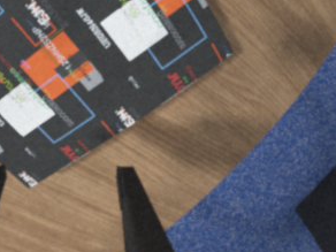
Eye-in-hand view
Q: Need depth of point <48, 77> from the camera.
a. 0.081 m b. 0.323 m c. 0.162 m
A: c
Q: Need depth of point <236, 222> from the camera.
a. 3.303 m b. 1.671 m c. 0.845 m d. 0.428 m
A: b
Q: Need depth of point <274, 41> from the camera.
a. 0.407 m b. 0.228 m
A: b
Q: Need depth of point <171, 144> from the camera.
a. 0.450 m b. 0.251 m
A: b
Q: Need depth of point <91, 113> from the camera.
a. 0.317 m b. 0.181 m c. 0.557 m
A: b
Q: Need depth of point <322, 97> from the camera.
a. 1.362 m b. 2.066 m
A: a
